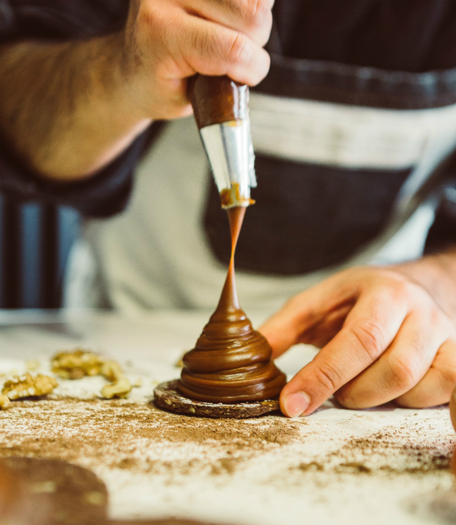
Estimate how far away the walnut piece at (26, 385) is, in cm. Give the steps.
Edge pixels: (1, 392), (57, 384)
Physical size ≈ 2.8 cm
Apparent size = √((57 − 1)² + (392 − 384)²) = 57 px
Focal length ≈ 850 px
Depth = focal length × physical size / apparent size = 850 × 2.8 / 57 = 41.8 cm
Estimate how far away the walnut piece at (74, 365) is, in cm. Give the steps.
Edge pixels: (51, 367), (103, 361)
Physical size ≈ 2.8 cm
Apparent size = √((103 − 51)² + (367 − 361)²) = 52 px
Depth = focal length × physical size / apparent size = 850 × 2.8 / 52 = 45.8 cm
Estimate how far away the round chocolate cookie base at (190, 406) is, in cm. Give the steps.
Edge pixels: (156, 386), (279, 409)
Physical size ≈ 5.6 cm
Apparent size = √((279 − 156)² + (409 − 386)²) = 125 px
Depth = focal length × physical size / apparent size = 850 × 5.6 / 125 = 38.1 cm
